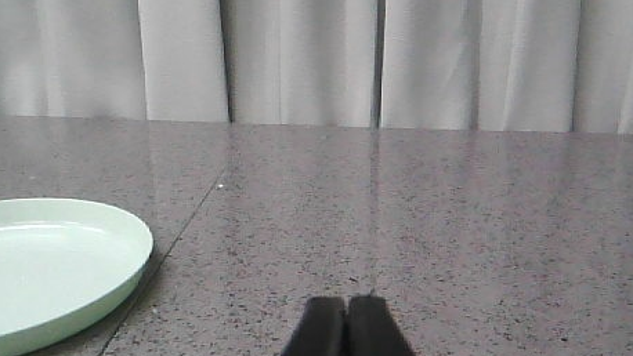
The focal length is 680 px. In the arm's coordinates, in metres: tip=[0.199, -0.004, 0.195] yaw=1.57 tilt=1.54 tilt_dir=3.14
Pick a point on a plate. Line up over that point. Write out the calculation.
Plate: pixel (8, 276)
Spot straight below the gripper: below the picture
Error right in the picture ≈ -0.201 m
Error up in the picture ≈ 0.264 m
Picture right, in the arm's axes = (cos(yaw), sin(yaw)) = (cos(1.57), sin(1.57)) = (0.001, 1.000)
Picture up, in the arm's axes = (-sin(yaw), cos(yaw)) = (-1.000, 0.001)
Move = error right × picture right + error up × picture up = -0.201 × (0.001, 1.000) + 0.264 × (-1.000, 0.001) = (-0.264, -0.201) m
New position = tip + move = (0.199, -0.004) + (-0.264, -0.201) = (-0.065, -0.205) m
Distance to move = √((-0.264)² + (-0.201)²) = 0.332 m
Lined up already (within 0.02 m)? 0.332 ≥ 0.02, so no
